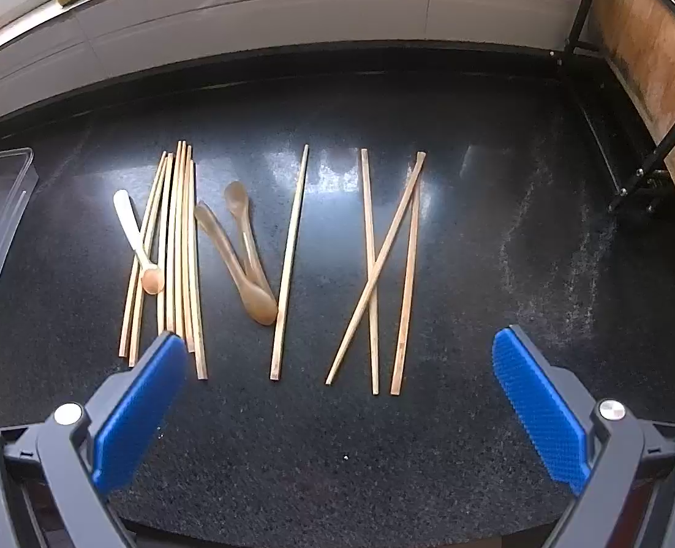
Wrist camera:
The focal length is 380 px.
Is it the spot at (573,55) or the spot at (261,449) that's closer to the camera?
the spot at (261,449)
depth check: the spot at (414,466) beyond the spot at (73,174)?
no
Between the spot at (573,55) and the spot at (410,278), what's the distance (cm)? A rough figure will do.
roughly 40 cm
If I'm looking through this camera, how far away is the spot at (410,278) (cm)? A rough figure will do.
roughly 34 cm
Not the pixel distance, the real one: how far is the spot at (73,174) from the spot at (261,449) (cm)? A rough figure will do.
roughly 43 cm
How far from the camera would you say the spot at (300,182) is (cm)? A rough figure will do.
roughly 38 cm
the depth at the spot at (614,256) (cm)? A rough figure will do.
roughly 33 cm
